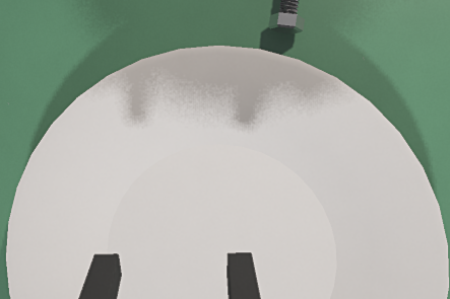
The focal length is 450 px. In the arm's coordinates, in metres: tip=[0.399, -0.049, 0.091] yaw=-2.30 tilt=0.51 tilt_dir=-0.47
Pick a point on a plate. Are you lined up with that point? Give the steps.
Plate: at (215, 190)
Going straight down, the gripper lands at: (200, 227)
Error right in the image ≈ 0.007 m
Error up in the image ≈ 0.017 m
Image right, in the arm's axes = (cos(yaw), sin(yaw)) = (cos(-2.30), sin(-2.30)) = (-0.666, -0.746)
Image up, in the arm's axes = (-sin(yaw), cos(yaw)) = (0.746, -0.666)
Move = error right · image right + error up · image up = 0.007 · (-0.666, -0.746) + 0.017 · (0.746, -0.666) = (0.008, -0.017) m
Goal = tip + move = (0.399, -0.049) + (0.008, -0.017) = (0.407, -0.066) m
Distance to move = √(0.008² + (-0.017)²) = 0.019 m
Lined up (within 0.02 m)? 0.019 < 0.02, so yes
